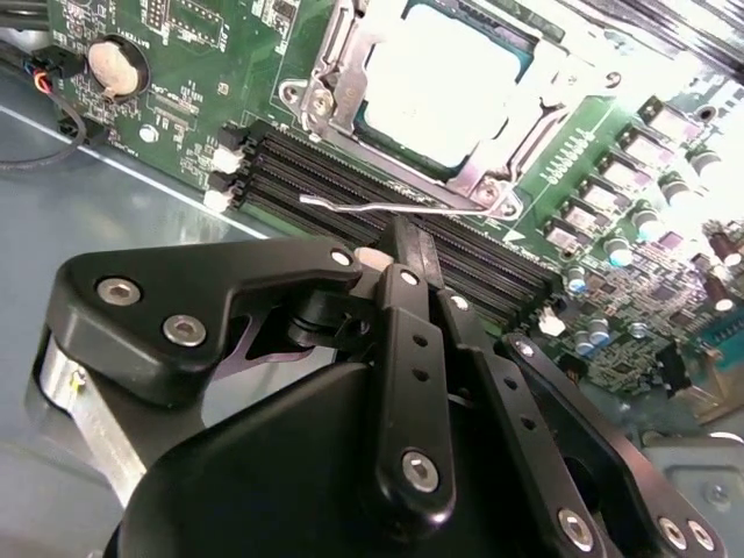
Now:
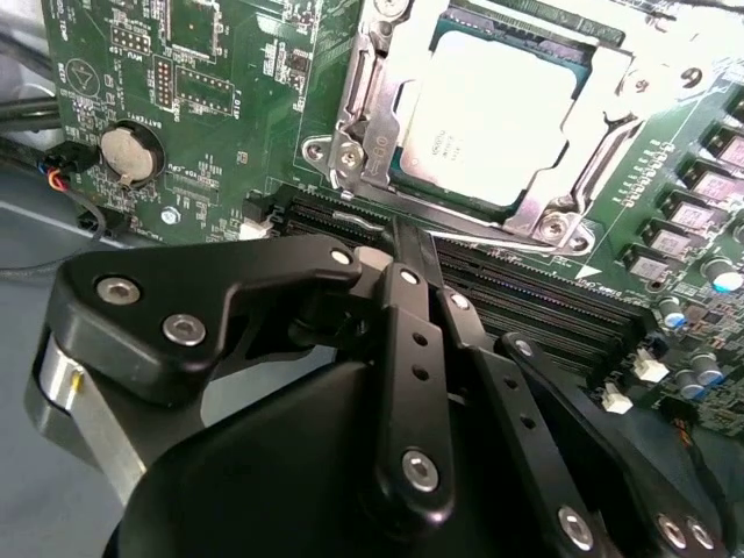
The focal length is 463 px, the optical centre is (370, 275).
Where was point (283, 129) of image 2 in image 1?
[263, 68]
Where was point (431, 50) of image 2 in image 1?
[403, 18]
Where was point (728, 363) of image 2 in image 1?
[616, 329]
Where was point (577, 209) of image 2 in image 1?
[509, 179]
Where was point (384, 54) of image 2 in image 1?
[361, 14]
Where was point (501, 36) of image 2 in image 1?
[463, 16]
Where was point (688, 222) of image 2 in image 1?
[597, 203]
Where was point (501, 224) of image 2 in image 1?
[445, 183]
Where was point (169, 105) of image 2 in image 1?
[159, 27]
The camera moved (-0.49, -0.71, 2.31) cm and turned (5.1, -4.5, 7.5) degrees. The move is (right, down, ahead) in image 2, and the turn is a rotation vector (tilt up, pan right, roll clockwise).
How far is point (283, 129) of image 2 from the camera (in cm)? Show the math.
In image 1: (263, 68)
Lens distortion: small
With the camera's turn undone = (263, 68) rotated by (-5.1, 4.5, -7.5) degrees = (281, 131)
Shift in x = 281 - 283 = -2 px, too small to triangulate
Depth ≈ 15.5 cm
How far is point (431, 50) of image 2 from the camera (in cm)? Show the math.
In image 1: (403, 18)
Lens distortion: small
With the camera's turn undone = (403, 18) rotated by (-5.1, 4.5, -7.5) degrees = (407, 64)
Shift in x = 407 - 431 = -24 px
Pixels from centre = 407 - 370 = 37 px
Depth = (focal length * move right - pixels from centre * move ahead) / shift = (463 * (-0.49) - 37 * 2.31) / (-24) = (-226.87 - 85.47) / (-24) = -312.34 / (-24) = 13.0 cm
